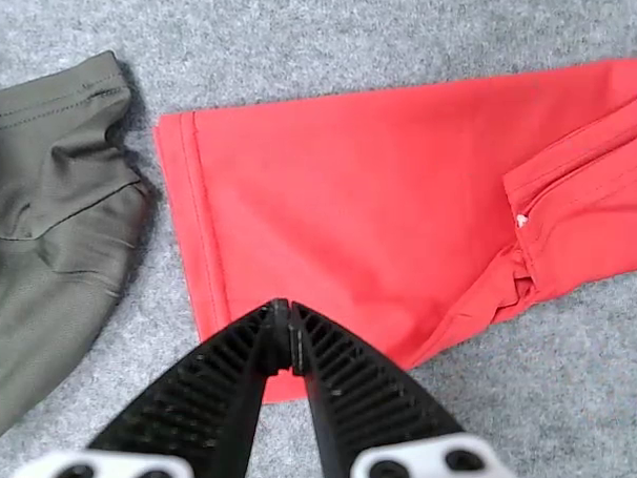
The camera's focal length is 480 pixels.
1. Find the depth of the folded sleeve at (x=594, y=208).
10.1 in from the camera.
2. Distance of the red shirt at (x=353, y=200) from the lens?
It's 10.3 in away.
3. What's the depth of the spot at pixel (x=312, y=279) in this frame?
Looks like 10.2 in.
4. Tell me the distance from the viewpoint to the dark olive shirt at (x=48, y=220).
Roughly 9.5 in from the viewpoint.
5. How far are the folded sleeve at (x=594, y=208) and the red shirt at (x=353, y=200) from each other?
My estimate is 5.0 in.
